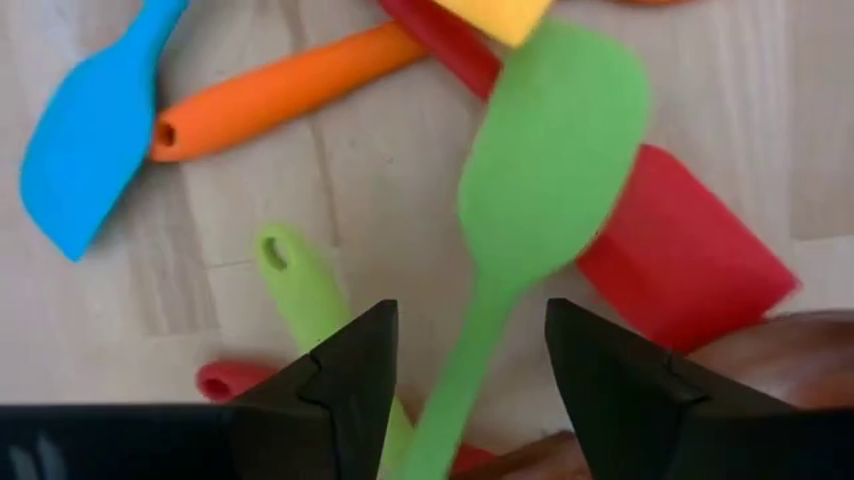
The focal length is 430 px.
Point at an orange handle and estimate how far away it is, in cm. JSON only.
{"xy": [264, 98], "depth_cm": 13.3}
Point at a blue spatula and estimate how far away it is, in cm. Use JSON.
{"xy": [90, 140], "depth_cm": 13.9}
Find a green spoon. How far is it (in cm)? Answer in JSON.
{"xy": [565, 124], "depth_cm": 11.3}
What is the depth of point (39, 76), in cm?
14.4
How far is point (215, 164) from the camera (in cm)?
14.6
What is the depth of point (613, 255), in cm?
12.6
